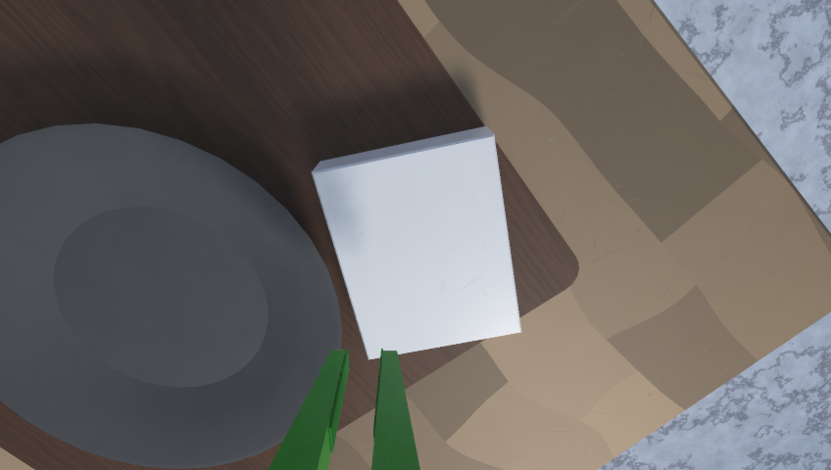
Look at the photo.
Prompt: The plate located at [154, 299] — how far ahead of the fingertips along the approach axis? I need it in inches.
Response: Roughly 2 in.

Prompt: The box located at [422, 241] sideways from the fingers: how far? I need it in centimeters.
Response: Something like 2 cm right.

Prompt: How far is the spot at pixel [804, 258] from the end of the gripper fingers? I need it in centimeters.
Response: The gap is 21 cm.

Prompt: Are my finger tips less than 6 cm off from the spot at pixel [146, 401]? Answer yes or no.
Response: No

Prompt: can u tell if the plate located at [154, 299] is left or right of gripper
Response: The plate located at [154, 299]? left.

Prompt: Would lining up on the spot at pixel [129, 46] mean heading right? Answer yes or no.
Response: No

